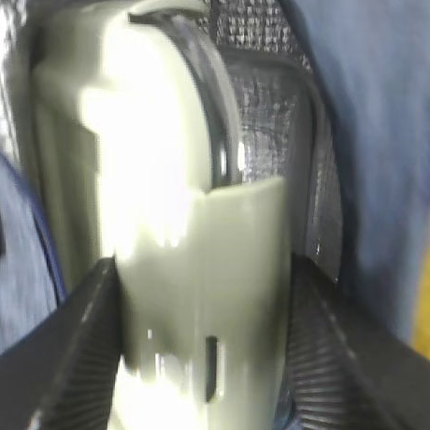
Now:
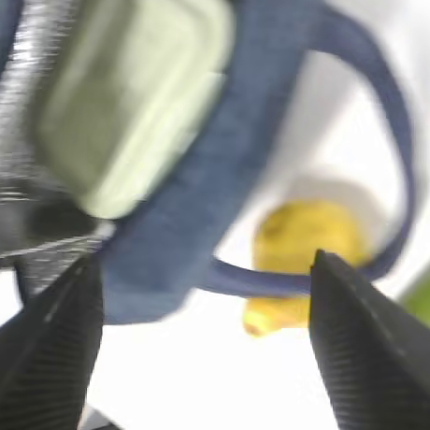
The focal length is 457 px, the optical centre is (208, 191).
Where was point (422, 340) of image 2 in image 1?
on the gripper
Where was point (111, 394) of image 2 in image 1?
out of view
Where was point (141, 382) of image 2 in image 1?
out of view
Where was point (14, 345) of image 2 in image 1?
on the gripper
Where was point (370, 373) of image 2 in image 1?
on the gripper
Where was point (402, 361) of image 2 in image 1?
on the gripper
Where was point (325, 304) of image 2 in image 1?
on the gripper
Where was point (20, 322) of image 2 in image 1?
on the gripper
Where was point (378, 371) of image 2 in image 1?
on the gripper
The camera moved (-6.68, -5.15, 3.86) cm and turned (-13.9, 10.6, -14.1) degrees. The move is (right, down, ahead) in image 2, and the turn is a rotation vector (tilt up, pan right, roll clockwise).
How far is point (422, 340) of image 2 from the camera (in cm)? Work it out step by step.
Match in image 1: it moves with the camera, so can't triangulate
Estimated depth ≈ 8.0 cm
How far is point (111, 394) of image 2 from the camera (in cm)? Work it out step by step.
Match in image 1: out of view, so can't triangulate
Estimated depth ≈ 46.2 cm
